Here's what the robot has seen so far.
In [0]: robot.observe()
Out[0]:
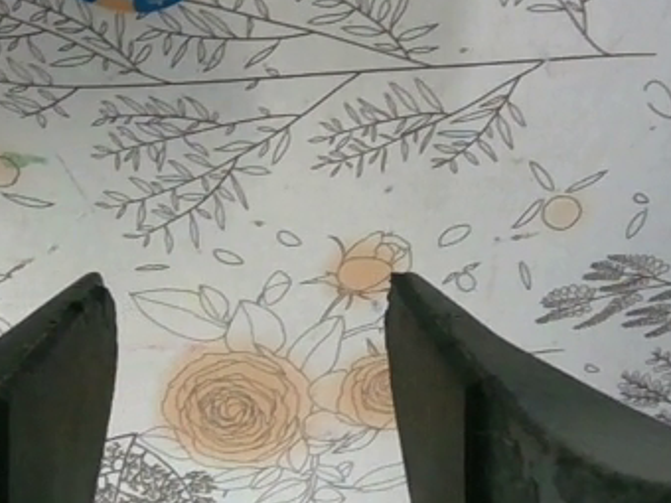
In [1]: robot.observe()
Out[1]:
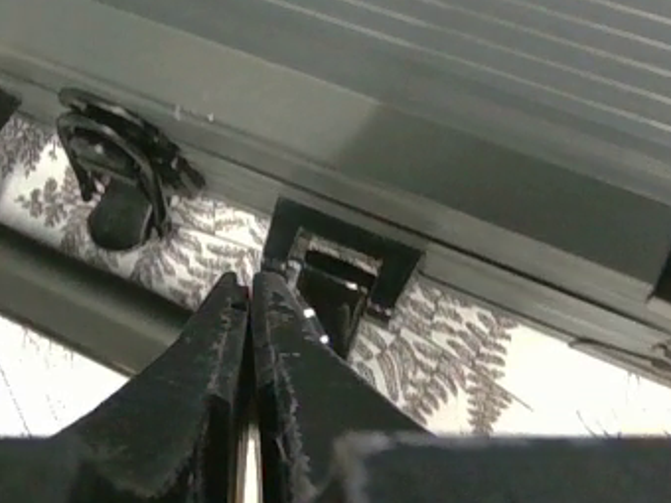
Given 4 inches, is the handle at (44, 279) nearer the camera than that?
no

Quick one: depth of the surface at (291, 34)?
6.2 inches

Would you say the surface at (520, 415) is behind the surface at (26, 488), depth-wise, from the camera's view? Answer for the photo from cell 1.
yes

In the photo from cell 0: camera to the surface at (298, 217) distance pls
8.0 inches

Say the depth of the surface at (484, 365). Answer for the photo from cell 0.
4.0 inches

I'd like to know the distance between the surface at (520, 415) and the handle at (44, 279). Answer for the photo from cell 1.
5.3 inches

